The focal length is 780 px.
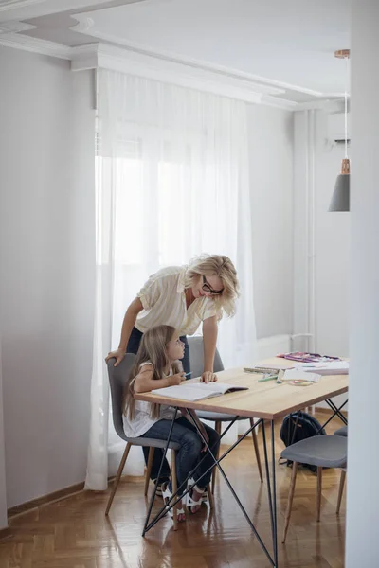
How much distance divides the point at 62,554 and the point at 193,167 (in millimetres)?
2645

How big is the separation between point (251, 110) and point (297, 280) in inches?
59.0

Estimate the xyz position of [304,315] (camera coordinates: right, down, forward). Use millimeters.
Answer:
(974, 269, 6586)

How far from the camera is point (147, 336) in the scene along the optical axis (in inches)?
157

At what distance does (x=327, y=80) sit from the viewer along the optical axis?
17.8 ft

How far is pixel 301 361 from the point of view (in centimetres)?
469

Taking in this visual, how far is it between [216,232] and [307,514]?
6.86 ft

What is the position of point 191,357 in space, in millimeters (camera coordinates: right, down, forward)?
(14, 445, 4715)

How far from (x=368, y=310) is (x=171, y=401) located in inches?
52.3

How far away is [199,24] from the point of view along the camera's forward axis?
3.93 m

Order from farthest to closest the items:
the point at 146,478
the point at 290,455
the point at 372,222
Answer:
the point at 146,478, the point at 290,455, the point at 372,222

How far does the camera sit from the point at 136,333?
439cm

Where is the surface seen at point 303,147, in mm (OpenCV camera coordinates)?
(956, -1146, 6516)

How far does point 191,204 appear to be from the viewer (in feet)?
17.0

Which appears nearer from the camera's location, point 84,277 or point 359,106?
point 359,106

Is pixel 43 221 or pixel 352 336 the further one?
pixel 43 221

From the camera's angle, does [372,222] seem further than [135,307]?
No

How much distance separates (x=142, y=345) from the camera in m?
4.00

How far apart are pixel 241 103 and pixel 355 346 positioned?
11.2 feet

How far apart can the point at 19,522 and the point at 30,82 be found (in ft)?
7.77

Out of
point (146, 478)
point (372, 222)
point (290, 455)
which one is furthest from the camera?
point (146, 478)

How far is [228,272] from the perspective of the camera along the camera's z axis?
12.9ft

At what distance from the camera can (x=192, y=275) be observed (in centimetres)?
400
